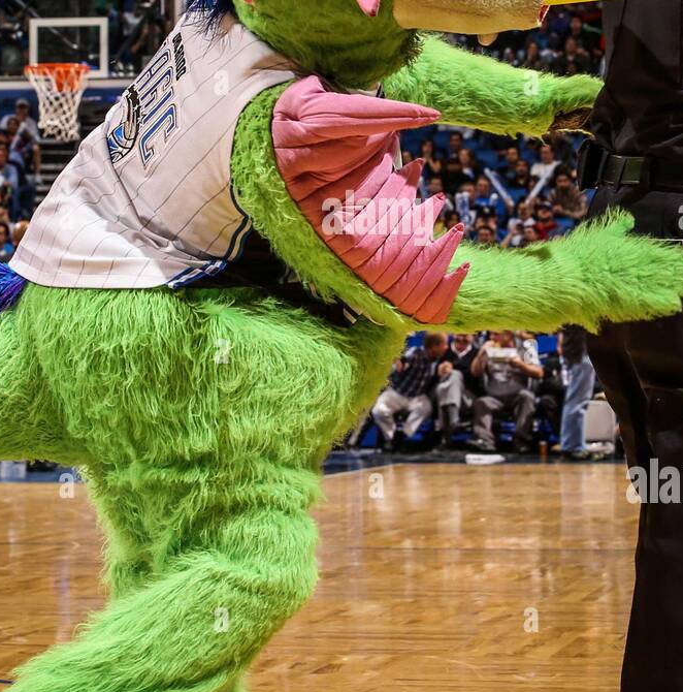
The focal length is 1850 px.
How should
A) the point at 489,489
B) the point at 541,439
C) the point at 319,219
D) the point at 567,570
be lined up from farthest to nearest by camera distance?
the point at 541,439 > the point at 489,489 > the point at 567,570 > the point at 319,219

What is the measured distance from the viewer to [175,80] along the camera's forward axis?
2.93 metres

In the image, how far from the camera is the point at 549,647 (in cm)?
479

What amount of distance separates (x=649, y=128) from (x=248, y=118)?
65 centimetres

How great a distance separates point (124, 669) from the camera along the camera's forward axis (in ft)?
9.06

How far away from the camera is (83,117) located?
15617 millimetres

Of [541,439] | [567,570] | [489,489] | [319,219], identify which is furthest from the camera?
[541,439]

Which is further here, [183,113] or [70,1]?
[70,1]

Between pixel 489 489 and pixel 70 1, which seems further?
pixel 70 1

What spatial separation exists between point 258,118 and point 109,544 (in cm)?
78

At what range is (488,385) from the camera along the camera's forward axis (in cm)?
1291

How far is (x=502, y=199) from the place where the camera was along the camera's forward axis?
15119mm

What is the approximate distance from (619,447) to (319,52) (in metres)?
10.4

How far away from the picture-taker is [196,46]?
9.61 ft

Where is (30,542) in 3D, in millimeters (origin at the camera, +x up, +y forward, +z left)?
(-799, 7603, 1267)

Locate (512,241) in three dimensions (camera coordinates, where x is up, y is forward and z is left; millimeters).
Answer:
(735, 12936, -1198)

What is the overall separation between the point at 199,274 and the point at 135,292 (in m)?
0.10

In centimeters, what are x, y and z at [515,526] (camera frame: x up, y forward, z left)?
(-78, 807, -76)

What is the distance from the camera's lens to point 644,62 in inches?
115

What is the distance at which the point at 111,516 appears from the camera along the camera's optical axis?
2993mm

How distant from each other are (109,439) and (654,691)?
0.93 metres

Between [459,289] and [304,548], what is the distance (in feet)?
1.55

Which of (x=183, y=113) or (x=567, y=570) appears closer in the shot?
(x=183, y=113)
